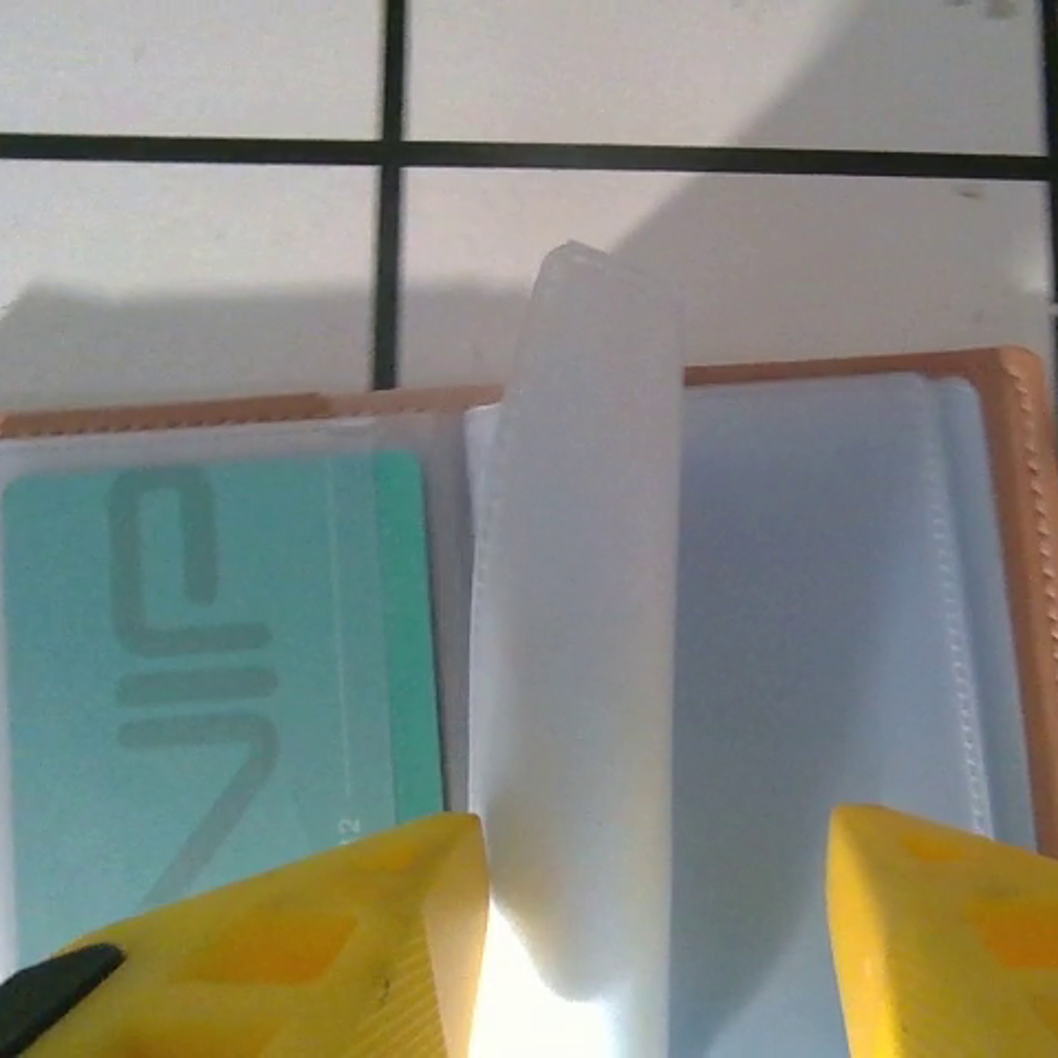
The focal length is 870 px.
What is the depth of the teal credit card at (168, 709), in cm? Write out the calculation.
True span ~ 5.5 cm
Edges: (7, 720), (434, 692)
Span in the image = sqrt((434 - 7)**2 + (720 - 692)**2) = 428 px
Depth = focal length * true span / span in the image = 870 * 5.5 / 428 = 11.2 cm
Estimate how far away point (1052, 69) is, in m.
0.13
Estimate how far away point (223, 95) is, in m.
0.13
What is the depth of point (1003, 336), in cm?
12.8
